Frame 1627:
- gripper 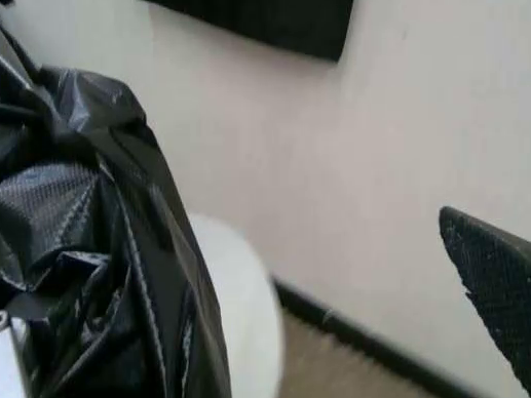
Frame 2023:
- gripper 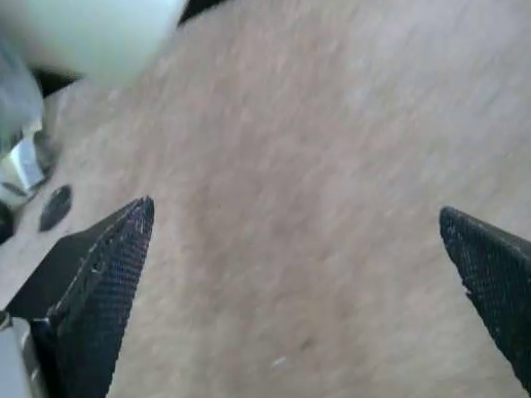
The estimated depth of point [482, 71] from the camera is 12.0 inches.
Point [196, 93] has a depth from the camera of 19.2 inches.
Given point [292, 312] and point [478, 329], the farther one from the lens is point [292, 312].
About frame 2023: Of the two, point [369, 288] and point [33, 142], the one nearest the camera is point [369, 288].
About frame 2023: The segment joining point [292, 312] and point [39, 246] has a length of 16.6 inches.
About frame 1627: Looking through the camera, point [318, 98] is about 17.8 inches away.
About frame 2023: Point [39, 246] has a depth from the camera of 19.1 inches.
